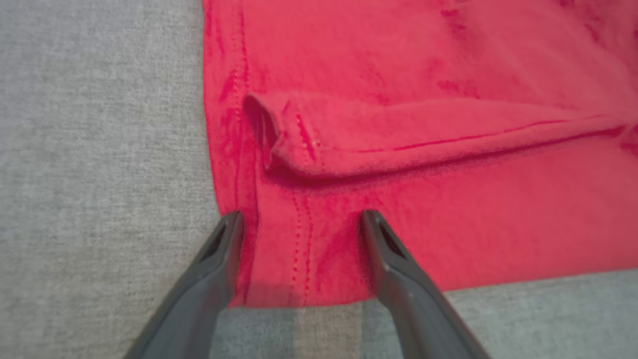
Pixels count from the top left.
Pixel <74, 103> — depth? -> The camera is 9.8 centimeters from pixel <74, 103>.
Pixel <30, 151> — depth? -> The camera is 8.9 centimeters from pixel <30, 151>.
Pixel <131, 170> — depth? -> The camera is 9.4 centimeters from pixel <131, 170>.
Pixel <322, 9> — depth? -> The camera is 13.7 centimeters from pixel <322, 9>.
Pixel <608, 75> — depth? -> The camera is 17.1 centimeters from pixel <608, 75>.
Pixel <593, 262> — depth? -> The camera is 12.5 centimeters from pixel <593, 262>.
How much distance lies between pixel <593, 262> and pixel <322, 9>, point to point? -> roughly 16.2 centimeters
